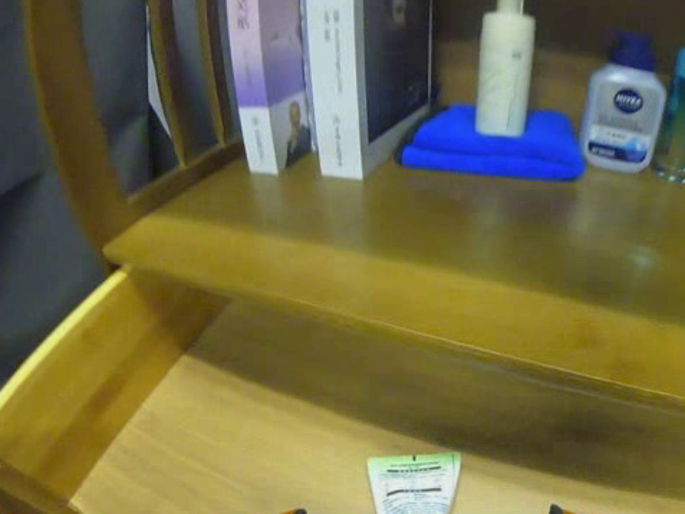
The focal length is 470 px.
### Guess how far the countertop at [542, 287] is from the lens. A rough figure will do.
Around 0.22m.

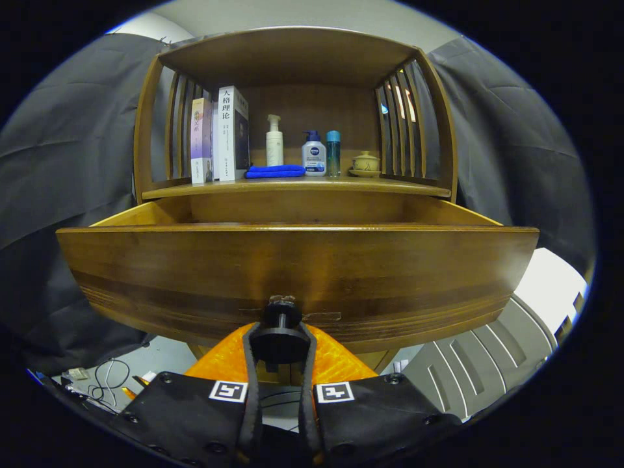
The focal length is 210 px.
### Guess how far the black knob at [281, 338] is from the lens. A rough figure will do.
Around 0.11m.

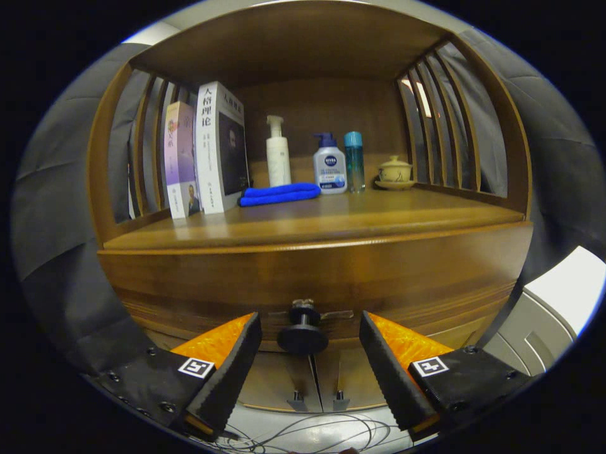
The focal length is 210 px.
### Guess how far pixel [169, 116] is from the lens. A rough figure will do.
Around 0.25m.

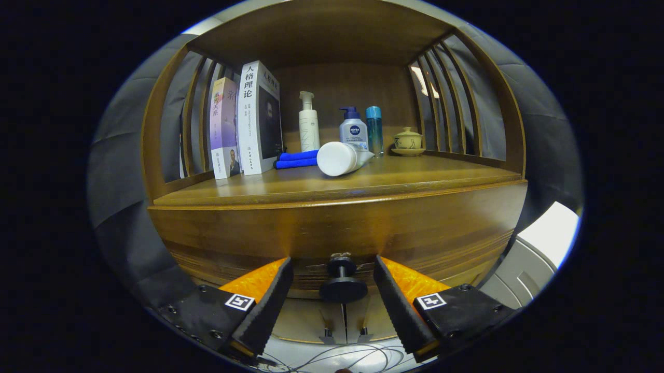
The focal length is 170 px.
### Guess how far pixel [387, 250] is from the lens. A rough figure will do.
Around 0.14m.

